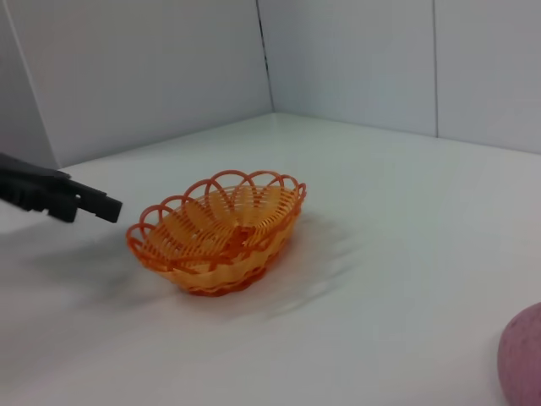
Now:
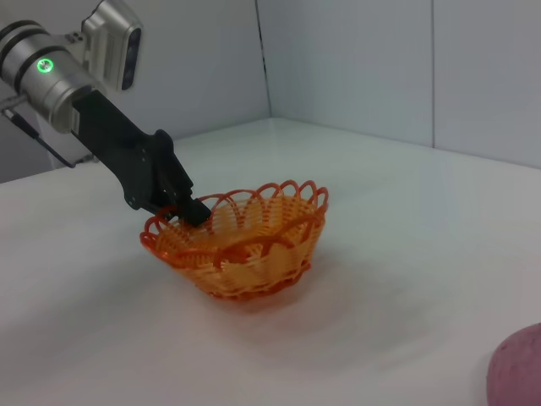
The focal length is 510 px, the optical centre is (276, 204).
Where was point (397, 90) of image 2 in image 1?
[399, 81]
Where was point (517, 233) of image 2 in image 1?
[523, 218]
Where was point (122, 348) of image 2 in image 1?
[138, 337]
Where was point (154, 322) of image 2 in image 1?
[168, 312]
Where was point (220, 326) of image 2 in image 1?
[233, 315]
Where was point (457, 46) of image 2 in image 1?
[458, 35]
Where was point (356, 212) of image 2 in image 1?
[362, 202]
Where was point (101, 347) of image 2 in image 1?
[118, 337]
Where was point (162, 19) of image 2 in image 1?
[163, 18]
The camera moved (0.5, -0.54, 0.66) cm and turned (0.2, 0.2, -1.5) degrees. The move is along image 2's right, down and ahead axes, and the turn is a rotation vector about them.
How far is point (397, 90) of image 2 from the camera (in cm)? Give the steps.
Match in image 1: (399, 81)
Lens distortion: small
With the camera's turn undone = (399, 81) rotated by (-0.2, -0.2, 1.5) degrees = (400, 86)
Parallax in y = 86 − 90 = -4 px, too small to triangulate
Depth by eye ≈ 67.4 cm
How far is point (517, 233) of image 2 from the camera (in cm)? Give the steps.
Match in image 1: (523, 218)
Lens distortion: small
With the camera's turn undone = (523, 218) rotated by (-0.2, -0.2, 1.5) degrees = (520, 226)
Parallax in y = 226 − 233 = -7 px, too small to triangulate
Depth by eye ≈ 40.9 cm
